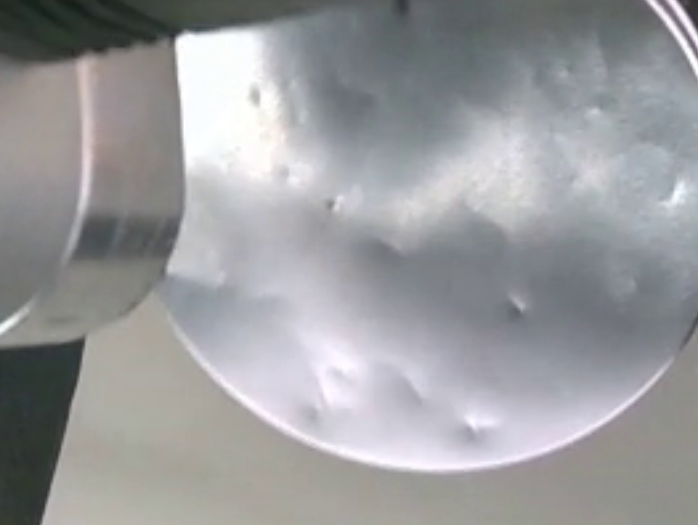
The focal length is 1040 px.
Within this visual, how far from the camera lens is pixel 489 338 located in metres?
0.145

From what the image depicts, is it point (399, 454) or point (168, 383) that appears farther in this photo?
point (168, 383)

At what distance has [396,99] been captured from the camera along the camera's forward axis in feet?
0.443

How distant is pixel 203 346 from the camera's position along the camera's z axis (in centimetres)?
15.5

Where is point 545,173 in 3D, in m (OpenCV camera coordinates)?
(0.026, -0.012, 0.135)

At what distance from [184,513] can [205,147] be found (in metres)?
0.131

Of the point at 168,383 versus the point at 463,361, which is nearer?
the point at 463,361

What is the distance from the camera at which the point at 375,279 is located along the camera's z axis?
146 mm

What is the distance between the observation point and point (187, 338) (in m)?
0.156

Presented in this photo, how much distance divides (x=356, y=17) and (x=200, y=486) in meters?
0.147

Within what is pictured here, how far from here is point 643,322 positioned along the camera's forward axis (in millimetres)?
140

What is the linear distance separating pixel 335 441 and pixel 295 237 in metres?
0.032

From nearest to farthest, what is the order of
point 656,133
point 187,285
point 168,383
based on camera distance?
point 656,133 < point 187,285 < point 168,383

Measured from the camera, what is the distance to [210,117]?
0.143 metres

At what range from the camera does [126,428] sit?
0.247m

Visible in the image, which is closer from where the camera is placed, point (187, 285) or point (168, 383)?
point (187, 285)

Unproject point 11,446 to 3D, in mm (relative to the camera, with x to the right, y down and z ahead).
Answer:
(-39, 21, 126)

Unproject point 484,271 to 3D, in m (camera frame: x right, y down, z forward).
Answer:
(0.019, 0.001, 0.142)

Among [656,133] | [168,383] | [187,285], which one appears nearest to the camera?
[656,133]

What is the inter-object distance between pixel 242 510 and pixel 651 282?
139mm

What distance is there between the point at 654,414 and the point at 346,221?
0.103m

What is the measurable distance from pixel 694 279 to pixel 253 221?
2.38 inches

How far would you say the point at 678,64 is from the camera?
0.414 ft
